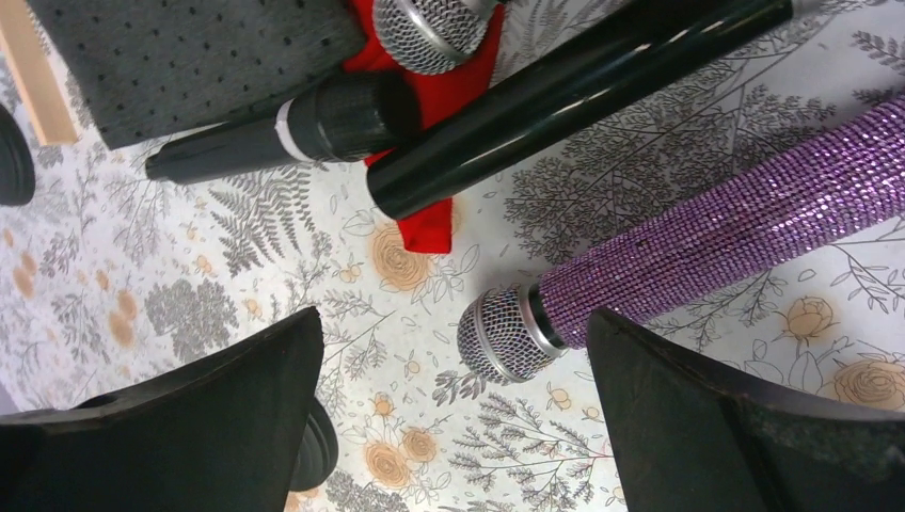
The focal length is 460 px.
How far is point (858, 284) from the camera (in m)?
0.19
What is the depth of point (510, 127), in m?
0.20
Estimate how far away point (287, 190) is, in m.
0.32
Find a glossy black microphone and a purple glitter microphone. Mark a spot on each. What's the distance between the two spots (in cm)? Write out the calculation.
Glossy black microphone: at (657, 37), depth ~ 16.6 cm
Purple glitter microphone: at (824, 189), depth ~ 16.1 cm
Difference across the image ~ 7.9 cm
Depth difference = 16.6 - 16.1 = 0.5 cm
Distance = sqrt(difference across the image**2 + depth difference**2) = sqrt(7.9**2 + 0.5**2) = 7.9 cm
